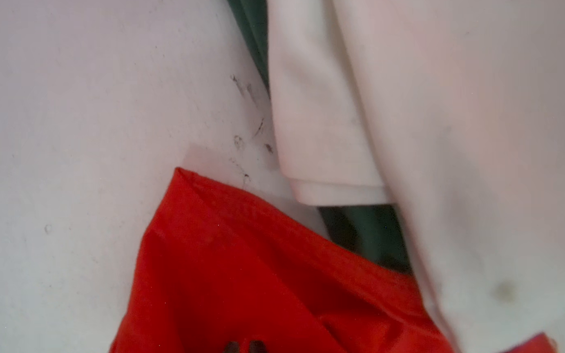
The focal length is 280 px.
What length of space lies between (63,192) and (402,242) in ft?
0.51

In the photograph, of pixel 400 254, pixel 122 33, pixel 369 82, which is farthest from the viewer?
pixel 122 33

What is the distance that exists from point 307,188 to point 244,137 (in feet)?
0.15

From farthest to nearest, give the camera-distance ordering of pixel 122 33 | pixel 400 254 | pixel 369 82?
pixel 122 33 → pixel 400 254 → pixel 369 82

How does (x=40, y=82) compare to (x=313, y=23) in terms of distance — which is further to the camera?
(x=40, y=82)

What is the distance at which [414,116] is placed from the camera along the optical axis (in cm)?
9.4

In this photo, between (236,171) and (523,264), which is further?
(236,171)

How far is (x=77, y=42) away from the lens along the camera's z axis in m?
0.13

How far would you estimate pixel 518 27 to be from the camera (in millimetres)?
98

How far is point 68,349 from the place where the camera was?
4.41 inches

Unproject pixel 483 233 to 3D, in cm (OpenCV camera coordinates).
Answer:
(6.0, 1.7, 9.3)

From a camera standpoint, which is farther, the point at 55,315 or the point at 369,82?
the point at 55,315

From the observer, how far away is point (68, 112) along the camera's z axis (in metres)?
0.13

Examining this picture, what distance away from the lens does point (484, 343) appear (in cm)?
9.7

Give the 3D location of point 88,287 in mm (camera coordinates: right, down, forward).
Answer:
(-94, 50, 117)

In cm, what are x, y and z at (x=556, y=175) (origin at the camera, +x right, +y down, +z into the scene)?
(7.9, 0.0, 9.4)

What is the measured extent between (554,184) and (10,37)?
0.776ft

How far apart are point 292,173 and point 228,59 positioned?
0.228 ft

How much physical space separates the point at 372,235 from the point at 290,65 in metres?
0.07

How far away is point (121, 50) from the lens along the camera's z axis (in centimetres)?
13.4

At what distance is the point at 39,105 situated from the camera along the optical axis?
0.13 meters

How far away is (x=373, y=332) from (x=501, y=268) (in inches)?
1.83

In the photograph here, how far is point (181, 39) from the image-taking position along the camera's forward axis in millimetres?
136
